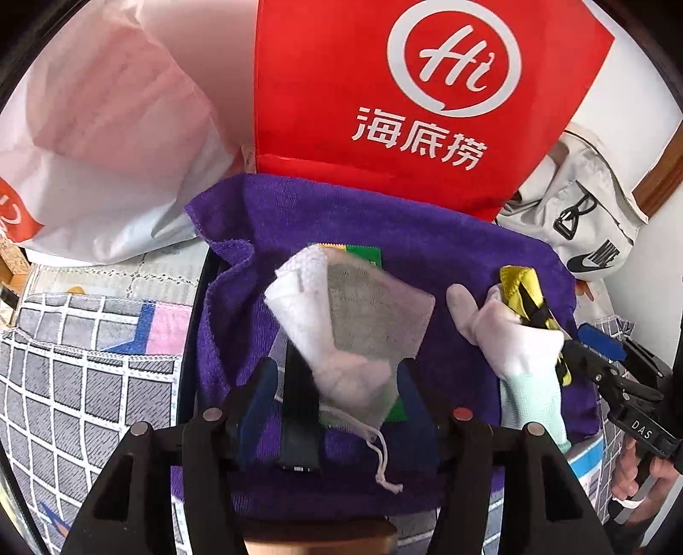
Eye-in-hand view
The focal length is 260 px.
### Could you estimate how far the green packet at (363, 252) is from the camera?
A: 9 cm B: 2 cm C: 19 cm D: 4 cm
C

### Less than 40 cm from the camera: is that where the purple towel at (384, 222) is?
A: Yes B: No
A

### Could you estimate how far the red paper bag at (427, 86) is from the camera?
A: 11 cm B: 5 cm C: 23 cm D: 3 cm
A

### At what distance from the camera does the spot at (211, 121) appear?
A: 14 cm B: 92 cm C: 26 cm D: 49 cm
A

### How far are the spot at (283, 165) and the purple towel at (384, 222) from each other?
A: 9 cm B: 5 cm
A

